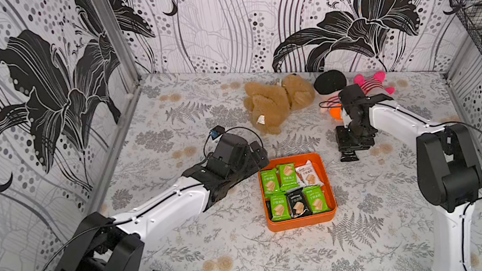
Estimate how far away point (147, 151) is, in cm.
103.8
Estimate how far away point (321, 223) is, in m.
0.884
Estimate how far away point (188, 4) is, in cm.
104.6
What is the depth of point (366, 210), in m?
0.908
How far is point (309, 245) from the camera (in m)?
0.849
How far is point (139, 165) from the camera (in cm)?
100.5
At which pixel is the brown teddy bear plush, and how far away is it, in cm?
(270, 106), 101.3 cm
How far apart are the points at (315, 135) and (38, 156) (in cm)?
74.3
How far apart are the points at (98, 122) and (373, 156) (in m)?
0.863
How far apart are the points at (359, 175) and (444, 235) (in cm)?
38.0
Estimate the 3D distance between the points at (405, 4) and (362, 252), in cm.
75.4
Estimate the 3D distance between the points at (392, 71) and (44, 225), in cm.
118.4
